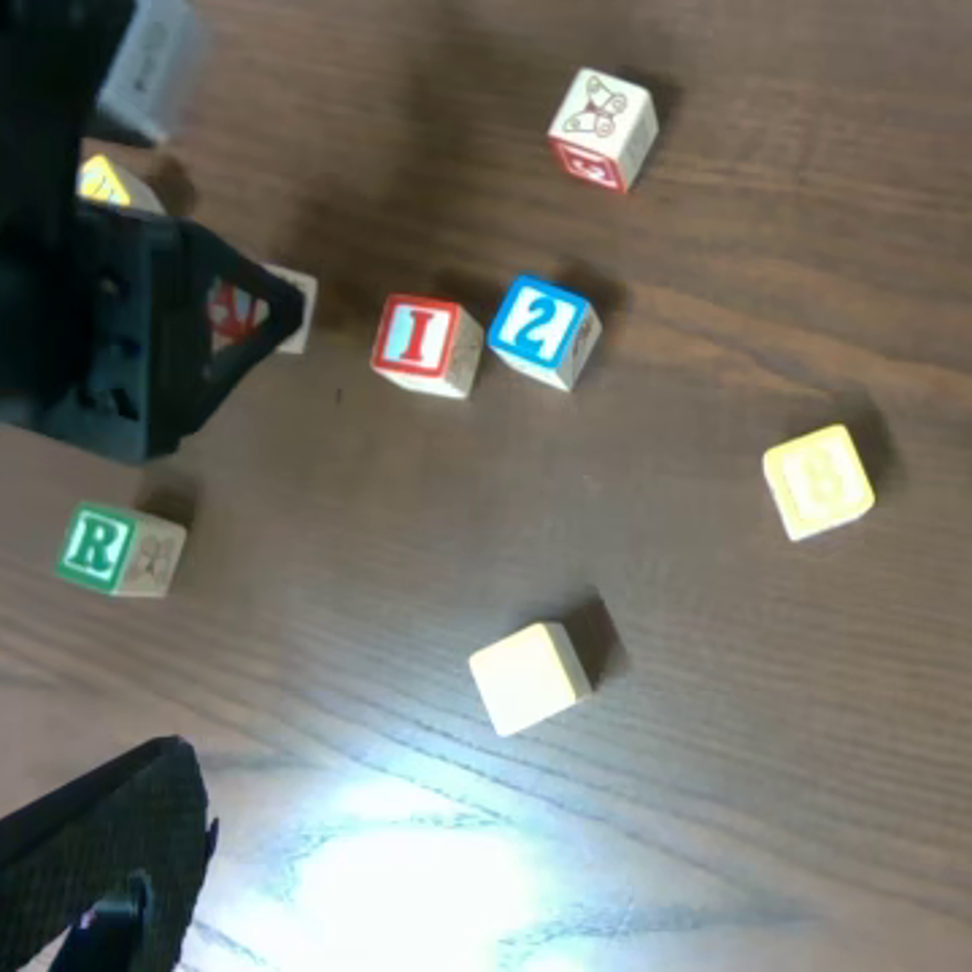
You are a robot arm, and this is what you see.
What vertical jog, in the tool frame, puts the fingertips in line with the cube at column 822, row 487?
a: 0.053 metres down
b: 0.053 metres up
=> a: 0.053 metres down
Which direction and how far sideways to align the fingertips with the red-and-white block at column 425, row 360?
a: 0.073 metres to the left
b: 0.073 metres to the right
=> a: 0.073 metres to the left
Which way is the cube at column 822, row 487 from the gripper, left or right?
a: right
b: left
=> a: right
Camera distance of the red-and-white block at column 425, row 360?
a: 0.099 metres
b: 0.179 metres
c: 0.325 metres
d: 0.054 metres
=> c: 0.325 metres
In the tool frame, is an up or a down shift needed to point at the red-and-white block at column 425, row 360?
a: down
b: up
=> a: down
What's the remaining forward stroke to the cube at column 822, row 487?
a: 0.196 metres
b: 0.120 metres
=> a: 0.196 metres
